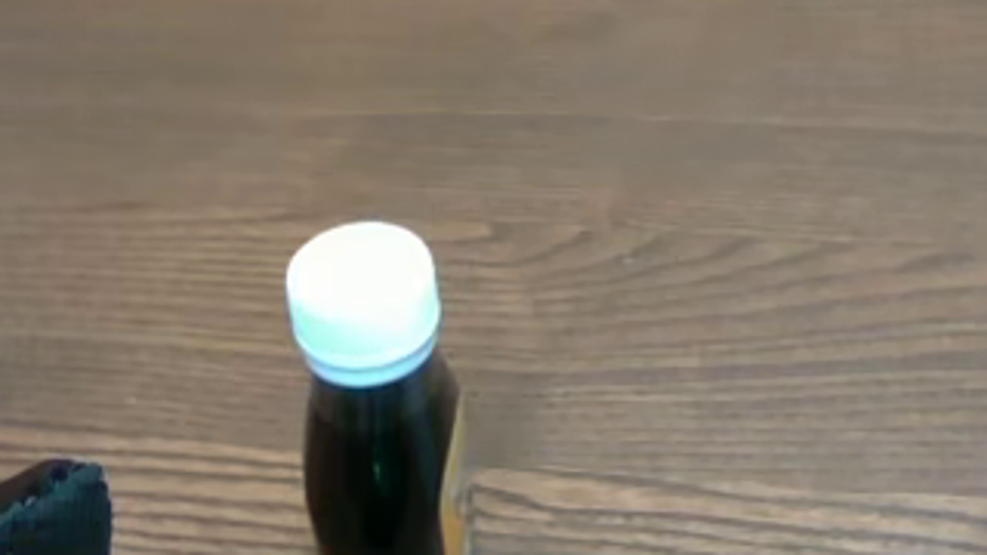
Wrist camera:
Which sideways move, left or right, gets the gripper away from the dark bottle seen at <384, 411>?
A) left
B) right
B
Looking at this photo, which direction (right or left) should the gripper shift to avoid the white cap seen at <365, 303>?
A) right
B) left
A
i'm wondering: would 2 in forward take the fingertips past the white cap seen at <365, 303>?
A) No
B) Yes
A
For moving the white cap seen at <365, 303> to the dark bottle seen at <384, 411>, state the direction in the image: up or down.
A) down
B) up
A
